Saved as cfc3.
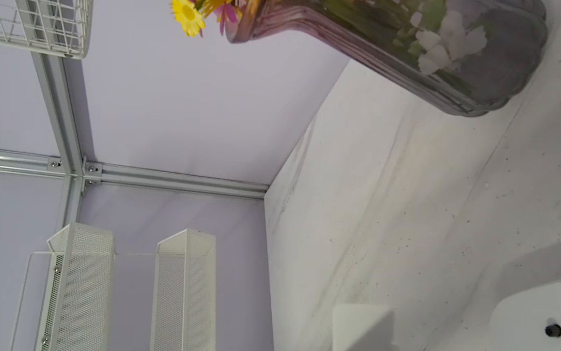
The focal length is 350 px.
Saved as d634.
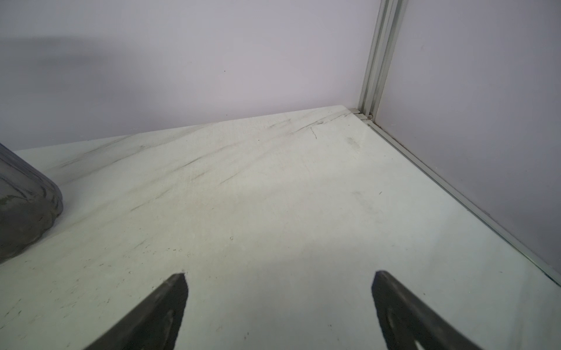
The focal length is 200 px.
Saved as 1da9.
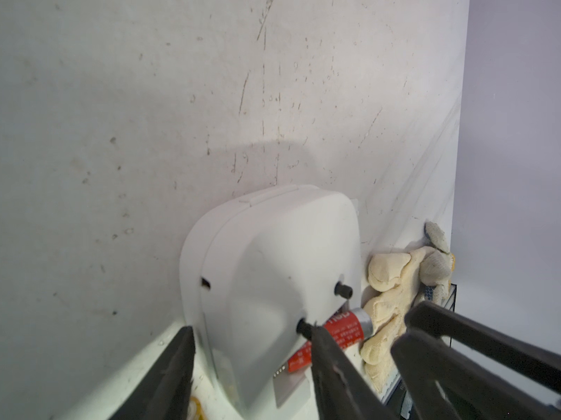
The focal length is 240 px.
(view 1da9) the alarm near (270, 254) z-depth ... 0.086 meters
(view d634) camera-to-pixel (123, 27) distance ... 0.295 meters
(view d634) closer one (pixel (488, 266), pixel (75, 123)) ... Pixel (488, 266)
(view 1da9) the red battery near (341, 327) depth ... 0.121 meters
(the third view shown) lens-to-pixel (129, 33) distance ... 0.077 meters
